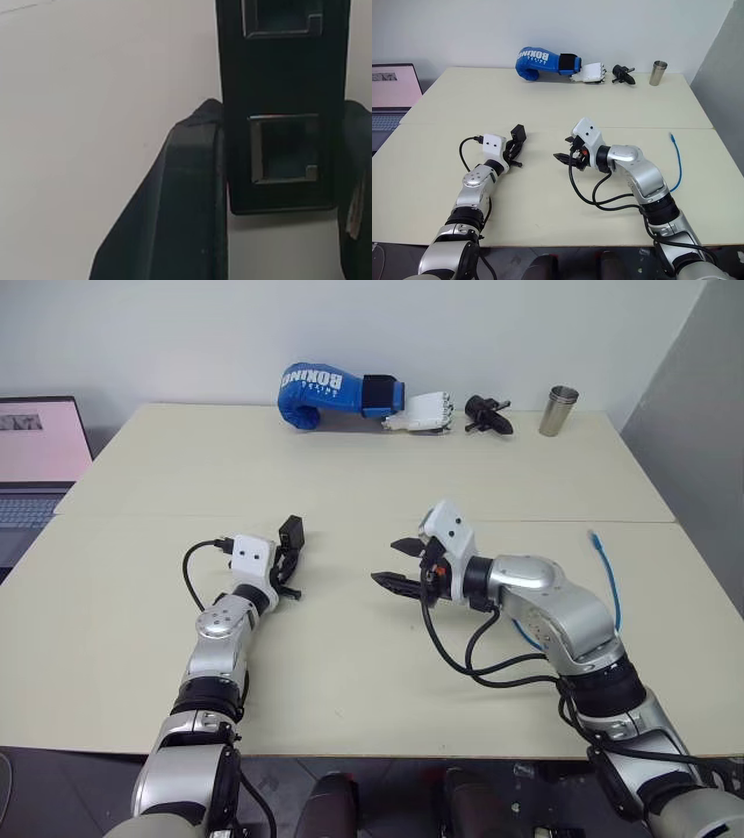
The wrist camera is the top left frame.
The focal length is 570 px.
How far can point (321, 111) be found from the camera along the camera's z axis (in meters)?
0.086

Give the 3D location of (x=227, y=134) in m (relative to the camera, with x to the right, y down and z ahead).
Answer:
(0.007, -0.001, 0.092)

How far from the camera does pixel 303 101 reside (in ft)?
0.280

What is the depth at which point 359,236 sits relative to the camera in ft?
0.250

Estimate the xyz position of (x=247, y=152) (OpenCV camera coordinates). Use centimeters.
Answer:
(1.0, 0.2, 9.2)

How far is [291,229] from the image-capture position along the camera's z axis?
0.314 feet

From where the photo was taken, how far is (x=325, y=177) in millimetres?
91

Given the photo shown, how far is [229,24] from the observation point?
8.3 cm

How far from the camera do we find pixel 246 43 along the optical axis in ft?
0.273

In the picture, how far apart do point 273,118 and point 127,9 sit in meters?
0.098

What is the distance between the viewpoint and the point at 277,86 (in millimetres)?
85

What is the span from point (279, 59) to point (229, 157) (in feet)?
0.061

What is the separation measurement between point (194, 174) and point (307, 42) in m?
0.026

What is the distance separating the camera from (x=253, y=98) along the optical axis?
87 millimetres

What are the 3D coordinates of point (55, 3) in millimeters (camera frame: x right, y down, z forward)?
(-42, -44, 183)

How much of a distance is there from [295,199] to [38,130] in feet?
0.241
